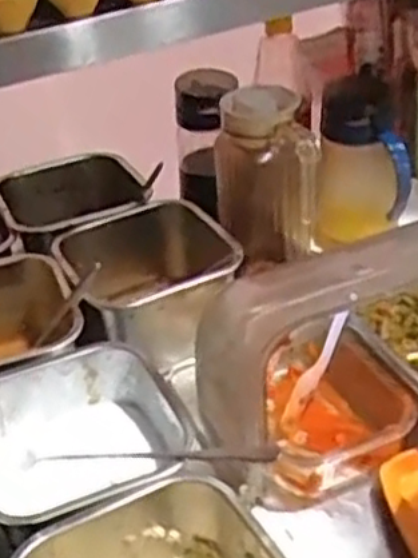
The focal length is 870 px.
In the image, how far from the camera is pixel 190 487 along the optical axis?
579mm

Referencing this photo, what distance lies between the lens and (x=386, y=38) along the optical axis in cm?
101.3

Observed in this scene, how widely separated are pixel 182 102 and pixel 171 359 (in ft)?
0.937

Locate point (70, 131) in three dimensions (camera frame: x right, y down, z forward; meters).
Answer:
(-0.196, -0.208, 1.207)

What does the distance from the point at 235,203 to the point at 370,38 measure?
0.331 m

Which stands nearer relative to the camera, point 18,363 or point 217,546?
point 217,546

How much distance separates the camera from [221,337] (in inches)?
28.18

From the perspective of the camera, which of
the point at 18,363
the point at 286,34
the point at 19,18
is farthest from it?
the point at 286,34

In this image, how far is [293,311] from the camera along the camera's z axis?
609 mm

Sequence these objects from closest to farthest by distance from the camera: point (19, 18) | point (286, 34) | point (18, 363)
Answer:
point (19, 18), point (18, 363), point (286, 34)

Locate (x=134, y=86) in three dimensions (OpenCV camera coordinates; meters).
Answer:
(-0.098, -0.253, 1.123)

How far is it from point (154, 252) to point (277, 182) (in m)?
0.161

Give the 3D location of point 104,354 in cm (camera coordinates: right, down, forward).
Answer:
(-8.3, 6.0, 69.2)

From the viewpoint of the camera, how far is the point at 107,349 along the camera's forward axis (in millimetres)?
692

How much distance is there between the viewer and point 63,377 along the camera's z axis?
688mm

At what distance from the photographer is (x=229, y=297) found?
2.285ft

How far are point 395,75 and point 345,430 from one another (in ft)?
1.476

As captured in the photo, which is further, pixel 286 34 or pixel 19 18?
pixel 286 34

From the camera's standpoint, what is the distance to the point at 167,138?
114.6cm

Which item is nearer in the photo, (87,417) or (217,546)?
(217,546)

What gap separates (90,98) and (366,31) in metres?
0.372

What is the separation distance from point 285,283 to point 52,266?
23.2 centimetres

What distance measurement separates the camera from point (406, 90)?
3.192 feet
